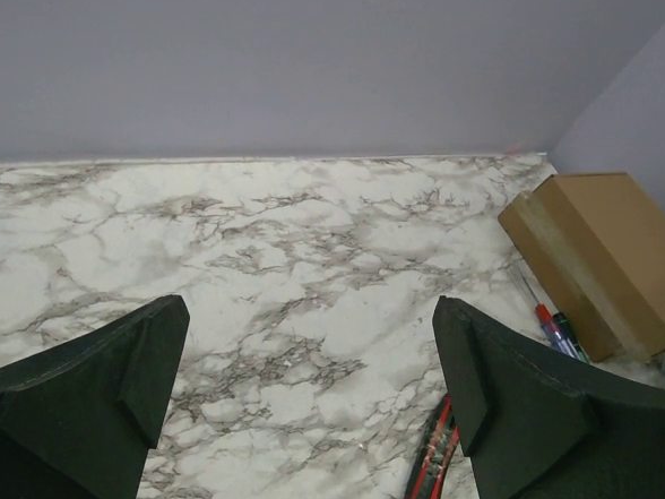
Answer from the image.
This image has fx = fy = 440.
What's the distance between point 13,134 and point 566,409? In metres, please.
About 0.61 metres.
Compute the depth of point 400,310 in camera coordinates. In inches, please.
About 22 inches.
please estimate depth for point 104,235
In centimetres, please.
About 50 centimetres.
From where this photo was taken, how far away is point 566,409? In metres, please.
About 0.07 metres.
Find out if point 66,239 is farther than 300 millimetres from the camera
Yes.
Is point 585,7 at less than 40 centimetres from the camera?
No.
